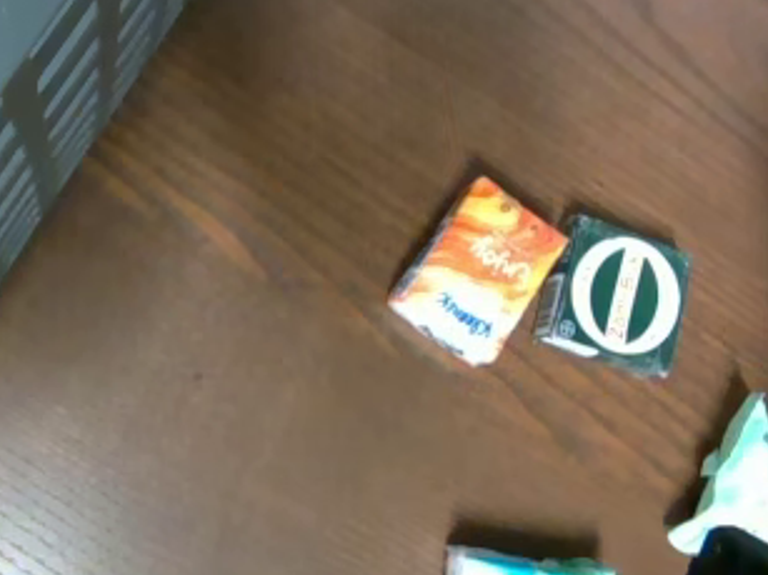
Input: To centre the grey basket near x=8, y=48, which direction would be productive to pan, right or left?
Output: Left.
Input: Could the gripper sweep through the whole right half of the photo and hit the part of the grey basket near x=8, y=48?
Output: No.
